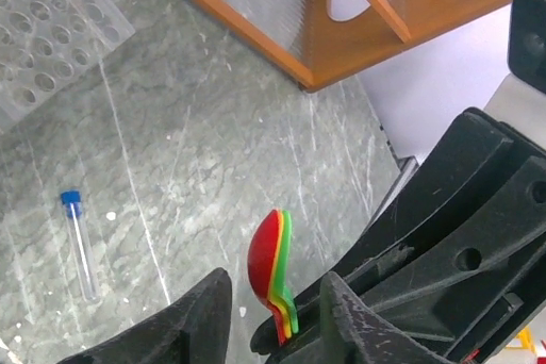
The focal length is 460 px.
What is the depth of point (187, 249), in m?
0.42
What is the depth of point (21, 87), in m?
0.33
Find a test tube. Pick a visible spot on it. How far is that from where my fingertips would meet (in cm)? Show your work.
Where the fingertips would meet: at (274, 276), depth ≈ 14.9 cm
Test tube: at (70, 198), depth ≈ 33.8 cm
Forward = object depth − fingertip depth = 33.8 − 14.9 = 18.9 cm
Right of the fingertips ≈ -15.8 cm
Down from the fingertips ≈ -3.5 cm
Distance = √(forward² + right² + down²) = √(18.9² + (-15.8)² + (-3.5)²) = 24.9 cm
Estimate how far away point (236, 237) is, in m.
0.47
